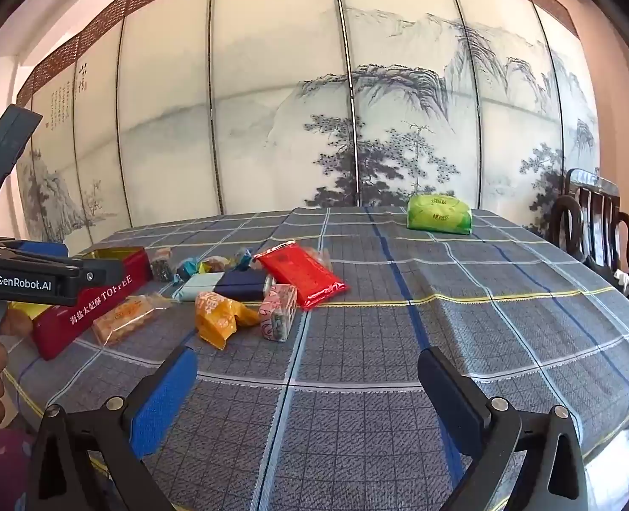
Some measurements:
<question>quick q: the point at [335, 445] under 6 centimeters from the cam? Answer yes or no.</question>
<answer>no</answer>
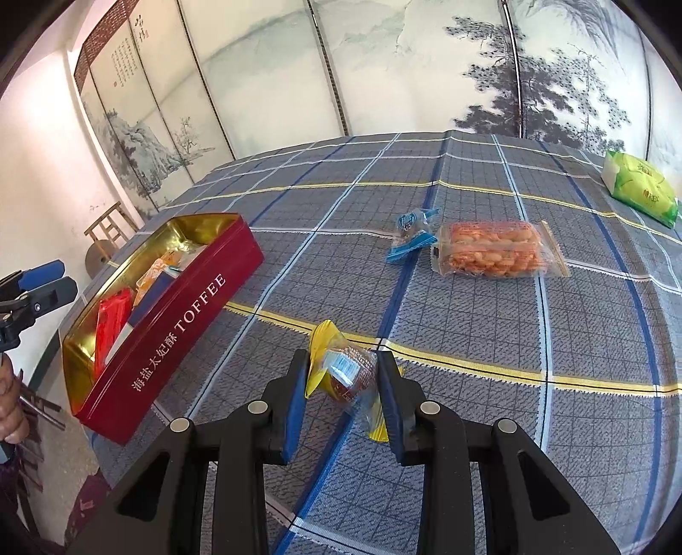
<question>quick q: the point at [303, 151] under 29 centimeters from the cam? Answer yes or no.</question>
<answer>no</answer>
